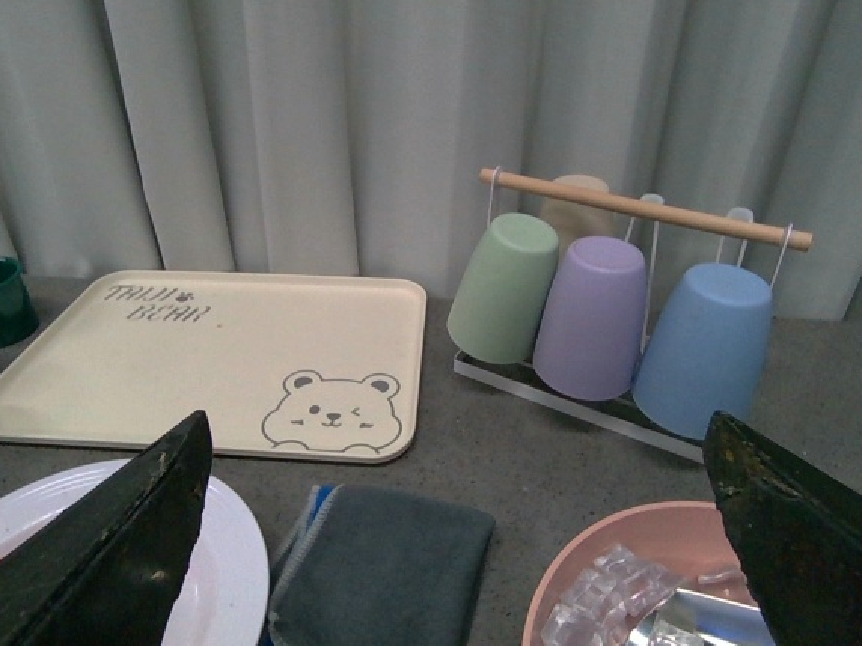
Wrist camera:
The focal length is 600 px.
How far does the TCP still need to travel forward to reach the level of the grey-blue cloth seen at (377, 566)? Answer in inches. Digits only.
6.3
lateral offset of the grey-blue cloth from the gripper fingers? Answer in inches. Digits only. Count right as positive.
-0.8
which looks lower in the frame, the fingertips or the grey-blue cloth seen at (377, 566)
the grey-blue cloth seen at (377, 566)
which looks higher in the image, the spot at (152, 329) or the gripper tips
the spot at (152, 329)
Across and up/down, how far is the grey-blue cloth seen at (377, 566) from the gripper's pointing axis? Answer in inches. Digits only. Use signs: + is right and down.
-0.8, 10.4
